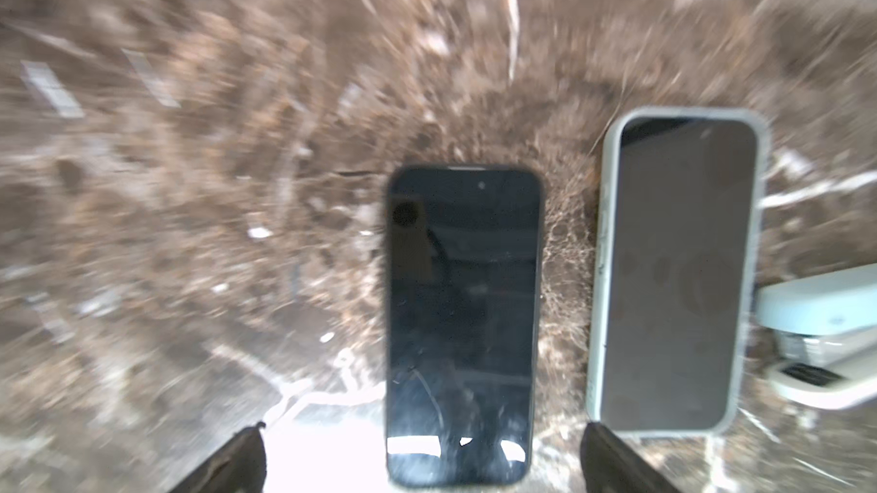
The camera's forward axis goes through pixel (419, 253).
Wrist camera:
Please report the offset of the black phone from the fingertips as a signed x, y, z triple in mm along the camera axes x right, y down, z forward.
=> (19, -21, 63)
